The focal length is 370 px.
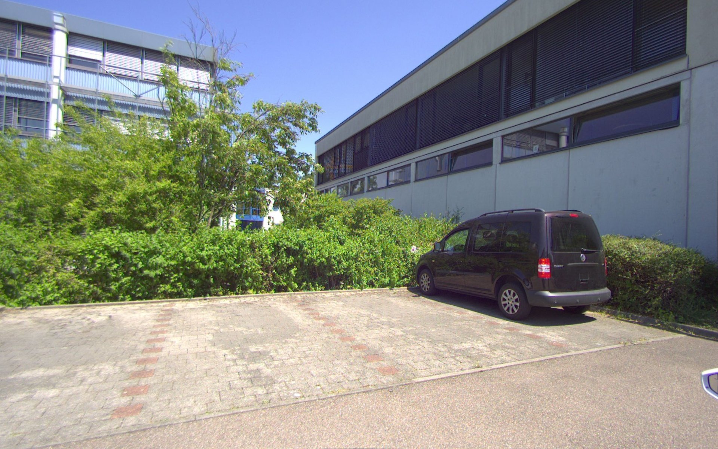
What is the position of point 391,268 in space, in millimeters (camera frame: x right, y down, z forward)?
(792, 1058, 9713)

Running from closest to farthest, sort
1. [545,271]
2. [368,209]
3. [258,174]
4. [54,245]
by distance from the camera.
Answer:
[545,271]
[54,245]
[258,174]
[368,209]

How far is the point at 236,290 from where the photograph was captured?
8.26 meters

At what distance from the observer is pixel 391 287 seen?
30.2 ft

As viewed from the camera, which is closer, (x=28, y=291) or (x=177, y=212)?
(x=28, y=291)

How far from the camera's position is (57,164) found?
7828mm

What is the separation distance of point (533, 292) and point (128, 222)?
8024 mm

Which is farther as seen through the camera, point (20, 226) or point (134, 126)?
point (134, 126)

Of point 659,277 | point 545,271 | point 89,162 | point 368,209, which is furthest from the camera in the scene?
point 368,209

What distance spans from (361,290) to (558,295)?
4.39m

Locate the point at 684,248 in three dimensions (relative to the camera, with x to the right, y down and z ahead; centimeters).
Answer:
(607, 38, 693)

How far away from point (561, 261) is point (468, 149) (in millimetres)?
10219

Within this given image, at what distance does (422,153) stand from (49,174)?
13.9m

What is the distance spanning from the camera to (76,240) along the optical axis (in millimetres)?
7074

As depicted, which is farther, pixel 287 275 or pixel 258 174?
pixel 258 174

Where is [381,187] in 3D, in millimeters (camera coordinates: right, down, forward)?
(1136, -2229, 21574)

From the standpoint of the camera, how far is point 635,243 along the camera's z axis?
682cm

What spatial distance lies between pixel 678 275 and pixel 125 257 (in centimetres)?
1002

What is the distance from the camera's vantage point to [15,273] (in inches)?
254

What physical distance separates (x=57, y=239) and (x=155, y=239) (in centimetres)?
169

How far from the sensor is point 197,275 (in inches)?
306

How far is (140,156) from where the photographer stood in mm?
7961

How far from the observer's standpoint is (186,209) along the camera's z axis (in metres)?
8.63
